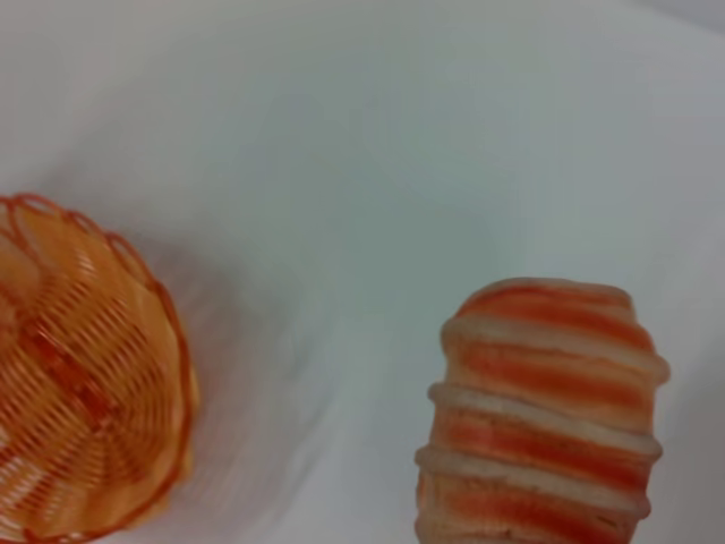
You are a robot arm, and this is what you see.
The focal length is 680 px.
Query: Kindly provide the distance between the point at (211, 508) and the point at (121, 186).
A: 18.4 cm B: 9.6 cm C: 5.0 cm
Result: A: 18.4 cm
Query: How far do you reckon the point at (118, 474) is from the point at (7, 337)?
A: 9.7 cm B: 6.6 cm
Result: A: 9.7 cm
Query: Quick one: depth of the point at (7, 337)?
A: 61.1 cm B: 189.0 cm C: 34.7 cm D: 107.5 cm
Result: C: 34.7 cm
